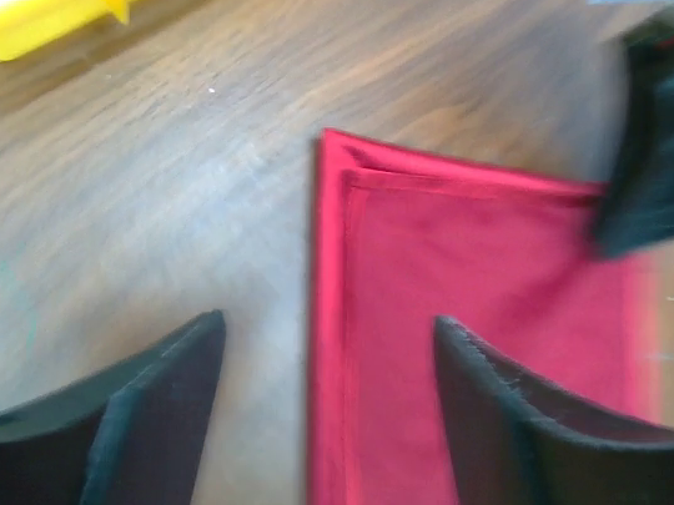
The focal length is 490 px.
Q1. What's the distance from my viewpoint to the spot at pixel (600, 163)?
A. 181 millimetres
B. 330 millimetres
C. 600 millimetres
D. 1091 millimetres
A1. B.

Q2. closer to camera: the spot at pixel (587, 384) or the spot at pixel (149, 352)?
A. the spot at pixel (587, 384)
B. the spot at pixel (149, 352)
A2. B.

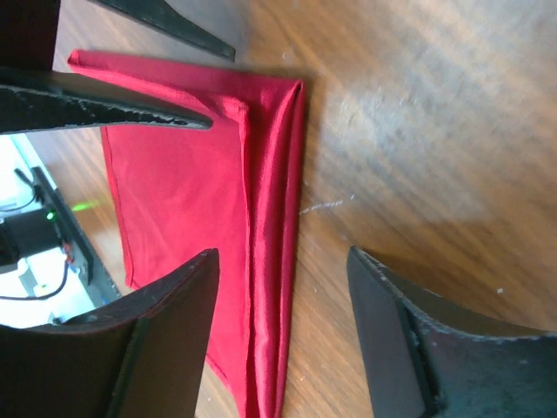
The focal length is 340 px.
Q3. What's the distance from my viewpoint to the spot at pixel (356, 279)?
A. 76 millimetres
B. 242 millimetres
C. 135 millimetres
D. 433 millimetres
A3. C.

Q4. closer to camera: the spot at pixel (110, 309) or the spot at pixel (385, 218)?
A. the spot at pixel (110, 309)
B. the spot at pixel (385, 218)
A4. A.

